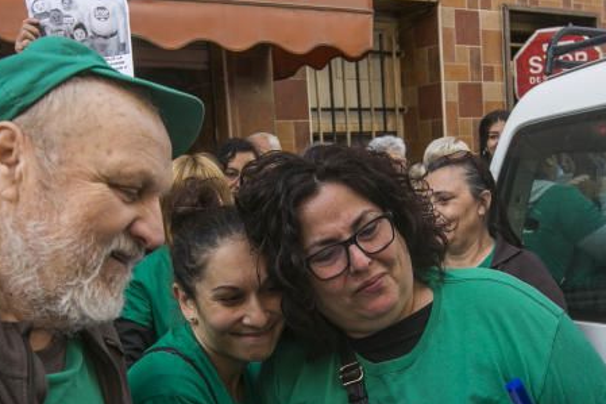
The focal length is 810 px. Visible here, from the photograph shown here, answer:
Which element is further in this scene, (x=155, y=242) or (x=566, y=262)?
(x=566, y=262)

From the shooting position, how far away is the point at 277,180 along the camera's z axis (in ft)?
5.89

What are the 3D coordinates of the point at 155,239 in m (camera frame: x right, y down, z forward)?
(-0.25, 0.07, 1.40)

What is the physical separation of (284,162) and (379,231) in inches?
10.8

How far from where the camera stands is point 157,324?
2.67 meters

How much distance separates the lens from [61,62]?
4.28 feet

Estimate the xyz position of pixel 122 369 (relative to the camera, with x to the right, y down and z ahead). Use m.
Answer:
(-0.33, 0.31, 1.48)

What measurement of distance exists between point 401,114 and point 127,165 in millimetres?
7233

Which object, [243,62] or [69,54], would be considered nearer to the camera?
[69,54]

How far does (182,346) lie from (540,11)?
26.1ft

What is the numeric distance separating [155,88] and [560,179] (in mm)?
2455

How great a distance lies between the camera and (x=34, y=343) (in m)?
1.37

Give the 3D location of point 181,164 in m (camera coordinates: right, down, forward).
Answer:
(-0.48, -0.15, 3.29)

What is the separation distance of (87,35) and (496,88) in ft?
21.2

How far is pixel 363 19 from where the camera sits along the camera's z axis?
610 centimetres

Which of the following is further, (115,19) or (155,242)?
(115,19)

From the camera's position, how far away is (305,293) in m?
1.71

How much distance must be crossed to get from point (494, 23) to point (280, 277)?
7284 millimetres

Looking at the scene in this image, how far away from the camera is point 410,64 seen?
27.1 ft

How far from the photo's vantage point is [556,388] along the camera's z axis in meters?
1.57

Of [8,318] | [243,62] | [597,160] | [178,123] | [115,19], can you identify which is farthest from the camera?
[243,62]

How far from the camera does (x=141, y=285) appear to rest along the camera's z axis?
274 cm

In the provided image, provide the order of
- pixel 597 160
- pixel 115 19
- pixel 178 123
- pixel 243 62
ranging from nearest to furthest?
pixel 178 123, pixel 115 19, pixel 597 160, pixel 243 62
